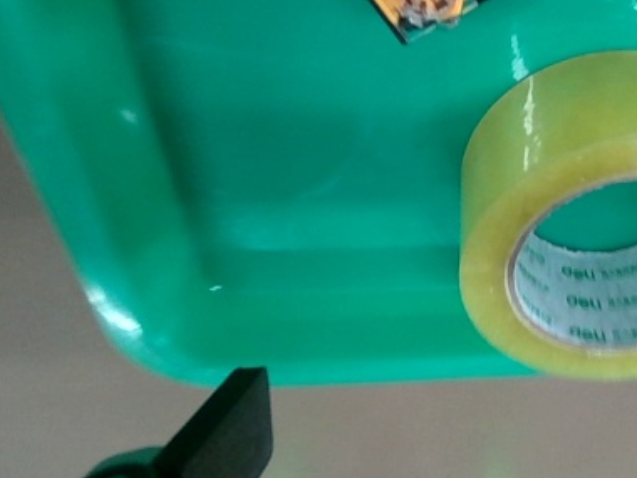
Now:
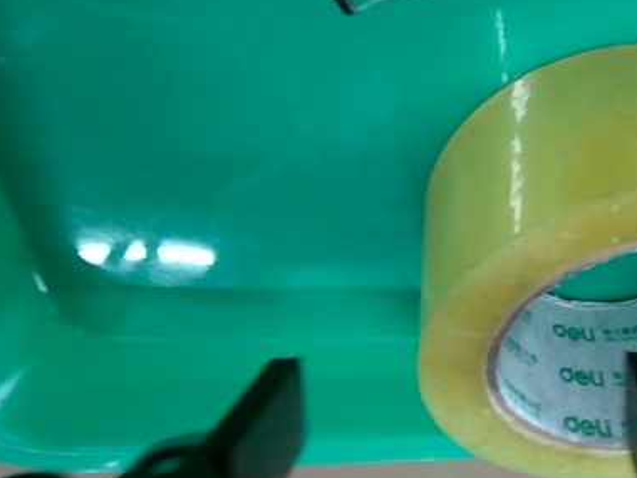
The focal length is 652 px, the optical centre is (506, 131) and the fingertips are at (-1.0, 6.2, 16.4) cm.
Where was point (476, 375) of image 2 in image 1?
[500, 287]
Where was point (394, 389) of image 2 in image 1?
[447, 324]
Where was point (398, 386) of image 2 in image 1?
[450, 322]
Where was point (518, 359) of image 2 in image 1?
[534, 286]
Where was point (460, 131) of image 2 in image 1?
[482, 121]
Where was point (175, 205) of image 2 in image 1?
[287, 186]
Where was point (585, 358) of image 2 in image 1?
[587, 290]
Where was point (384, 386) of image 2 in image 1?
[440, 322]
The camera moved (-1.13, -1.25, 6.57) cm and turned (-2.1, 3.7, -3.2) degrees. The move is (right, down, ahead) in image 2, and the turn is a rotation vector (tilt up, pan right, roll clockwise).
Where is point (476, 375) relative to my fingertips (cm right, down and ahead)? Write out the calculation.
In image 1: (500, 287)
Lens distortion: small
With the camera's turn undone = (500, 287) rotated by (2.1, -3.7, 3.2) degrees = (450, 261)
Disparity in y = 261 - 375 = -114 px
Pixels from centre = 261 - 131 = 130 px
Depth = (focal length * move down - pixels from centre * move ahead) / disparity = (652 * (-1.25) - 130 * 6.57) / (-114) = (-815 - 854.1) / (-114) = -1669.1 / (-114) = 14.6 cm
Right of the camera = (x - centre x) * depth / focal length = (476 - 506) * 14.6 / 652 = -0.7 cm
Down from the camera = (y - centre y) * depth / focal length = (375 - 131) * 14.6 / 652 = 5.5 cm
Offset = (right, down, depth) - fingertips = (-0.7, 5.5, 14.6) - (-1.0, 6.2, 16.4) = (0.3, -0.7, -1.8) cm
If I closed now, would that point be between the fingertips? yes
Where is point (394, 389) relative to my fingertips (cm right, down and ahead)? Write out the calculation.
In image 1: (447, 324)
Lens distortion: small
With the camera's turn undone = (447, 324) rotated by (2.1, -3.7, 3.2) degrees = (395, 295)
Disparity in y = 295 - 389 = -94 px
Pixels from centre = 295 - 131 = 164 px
Depth = (focal length * move down - pixels from centre * move ahead) / disparity = (652 * (-1.25) - 164 * 6.57) / (-94) = (-815 - 1077.48) / (-94) = -1892.48 / (-94) = 20.1 cm
Right of the camera = (x - centre x) * depth / focal length = (394 - 506) * 20.1 / 652 = -3.5 cm
Down from the camera = (y - centre y) * depth / focal length = (389 - 131) * 20.1 / 652 = 8.0 cm
Offset = (right, down, depth) - fingertips = (-3.5, 8.0, 20.1) - (-1.0, 6.2, 16.4) = (-2.5, 1.8, 3.7) cm
If I closed now, would that point be between the fingertips? no
